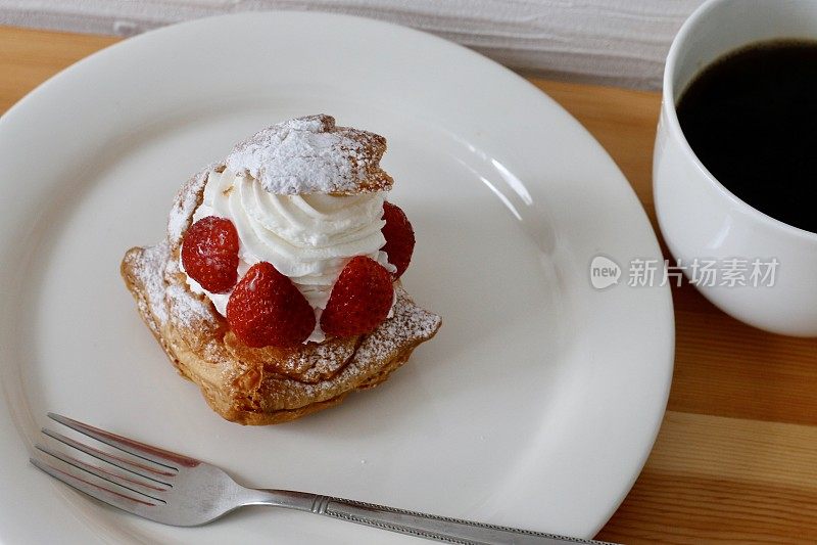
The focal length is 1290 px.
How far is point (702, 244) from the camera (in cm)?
37.5
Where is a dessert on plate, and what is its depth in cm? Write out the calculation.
Location: (284, 275)
Endpoints: (223, 416), (348, 128)
Size in the image = sqrt((348 - 223)**2 + (416 - 128)**2) = 314 px
Physical size ~ 8.8 cm
Depth = focal length * physical size / size in the image = 1290 * 8.8 / 314 = 36.2 cm
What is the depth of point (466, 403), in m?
0.370
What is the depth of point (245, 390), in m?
0.351
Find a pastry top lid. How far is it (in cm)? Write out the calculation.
Location: (313, 157)
Endpoints: (231, 153), (390, 176)
Size in the image = sqrt((390 - 231)**2 + (176 - 153)**2) = 161 px
Physical size ~ 4.4 cm
Depth = focal length * physical size / size in the image = 1290 * 4.4 / 161 = 35.3 cm
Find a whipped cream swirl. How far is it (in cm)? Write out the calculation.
Location: (295, 234)
Endpoints: (195, 214), (395, 269)
Size in the image = sqrt((395 - 195)**2 + (269 - 214)**2) = 207 px
Physical size ~ 5.8 cm
Depth = focal length * physical size / size in the image = 1290 * 5.8 / 207 = 36.1 cm
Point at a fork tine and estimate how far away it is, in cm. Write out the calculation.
Location: (128, 445)
Endpoints: (48, 416), (195, 465)
Size in the image = sqrt((195 - 48)**2 + (465 - 416)**2) = 155 px
Physical size ~ 4.2 cm
Depth = focal length * physical size / size in the image = 1290 * 4.2 / 155 = 35.0 cm
